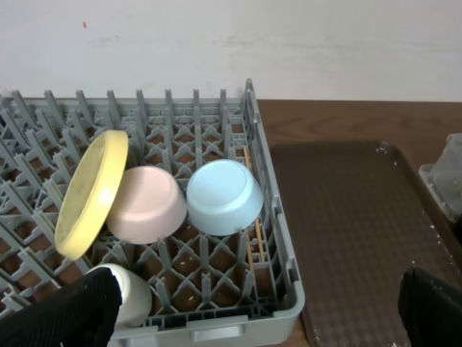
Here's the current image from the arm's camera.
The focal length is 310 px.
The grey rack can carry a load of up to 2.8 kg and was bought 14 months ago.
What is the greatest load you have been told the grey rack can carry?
The grey rack can carry up to 2.8 kg.
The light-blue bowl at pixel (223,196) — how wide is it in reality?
10.9 cm
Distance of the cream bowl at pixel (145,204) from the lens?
42.3 cm
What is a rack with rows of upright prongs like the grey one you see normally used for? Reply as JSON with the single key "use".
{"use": "holding washed dishes while they drain and dry"}
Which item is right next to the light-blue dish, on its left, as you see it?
The pink dish is right next to the light-blue one, on its left.
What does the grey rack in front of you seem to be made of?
Plastic
